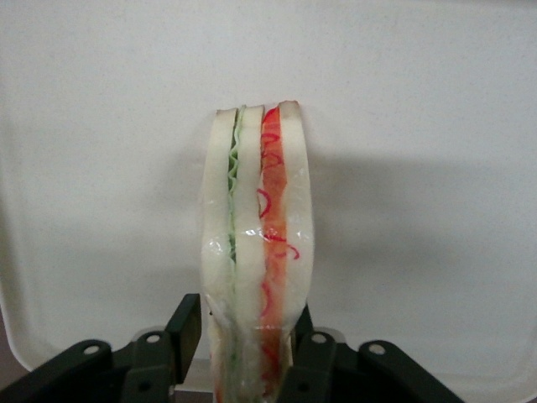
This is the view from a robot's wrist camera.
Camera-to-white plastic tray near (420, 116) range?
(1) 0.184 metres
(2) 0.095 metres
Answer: 1
